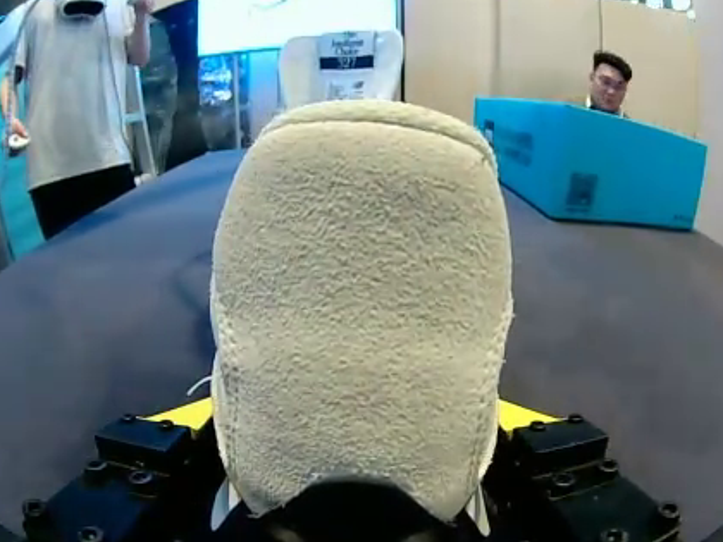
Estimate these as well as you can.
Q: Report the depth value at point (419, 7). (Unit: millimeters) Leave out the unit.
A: 1582
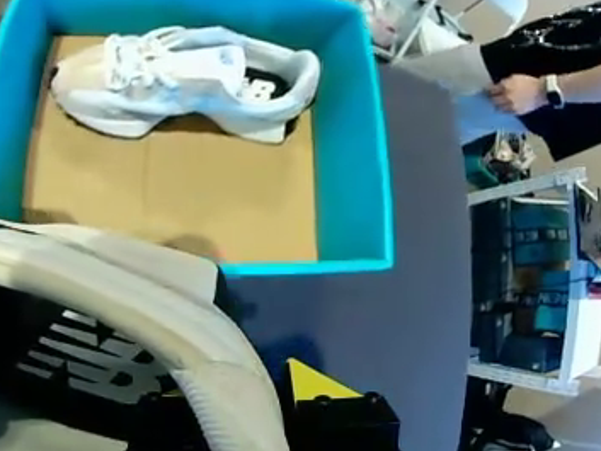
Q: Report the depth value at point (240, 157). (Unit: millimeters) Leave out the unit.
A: 419
